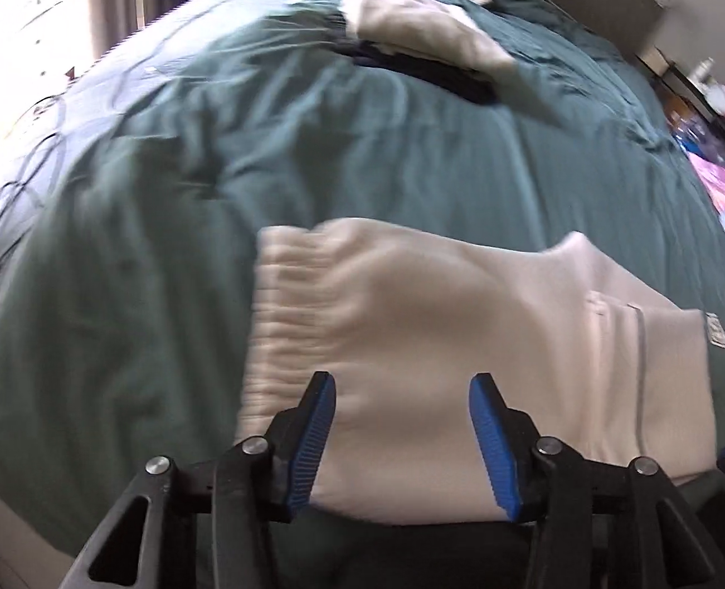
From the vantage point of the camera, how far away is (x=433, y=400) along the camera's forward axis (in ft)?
0.61

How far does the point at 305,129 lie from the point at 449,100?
253mm

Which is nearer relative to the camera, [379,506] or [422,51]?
[379,506]

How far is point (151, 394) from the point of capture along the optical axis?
0.543 feet

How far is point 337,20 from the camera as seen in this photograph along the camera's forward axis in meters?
0.46

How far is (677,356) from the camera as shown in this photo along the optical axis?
10.62 inches

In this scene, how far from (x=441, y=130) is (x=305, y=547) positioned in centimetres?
42.5

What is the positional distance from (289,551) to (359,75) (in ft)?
1.57

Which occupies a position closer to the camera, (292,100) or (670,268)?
(292,100)

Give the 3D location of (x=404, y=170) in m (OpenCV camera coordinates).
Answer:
(0.040, -0.124, 0.321)

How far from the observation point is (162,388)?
170 millimetres

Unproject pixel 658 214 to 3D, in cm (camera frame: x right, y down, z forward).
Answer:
(57.7, -15.8, 46.6)

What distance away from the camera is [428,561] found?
0.506 feet

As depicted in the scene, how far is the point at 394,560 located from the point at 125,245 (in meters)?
0.26

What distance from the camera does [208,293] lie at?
0.20 metres

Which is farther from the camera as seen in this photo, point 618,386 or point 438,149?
point 438,149

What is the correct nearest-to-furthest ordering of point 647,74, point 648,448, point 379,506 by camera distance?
point 379,506, point 648,448, point 647,74

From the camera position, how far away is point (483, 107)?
44.5 centimetres

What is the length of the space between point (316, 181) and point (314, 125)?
70 millimetres

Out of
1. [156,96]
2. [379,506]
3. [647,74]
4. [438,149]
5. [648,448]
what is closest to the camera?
[379,506]

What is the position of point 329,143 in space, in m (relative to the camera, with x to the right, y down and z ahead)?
(-0.033, -0.140, 0.295)

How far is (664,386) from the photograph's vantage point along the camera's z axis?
253mm

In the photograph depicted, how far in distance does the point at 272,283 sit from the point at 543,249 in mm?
288
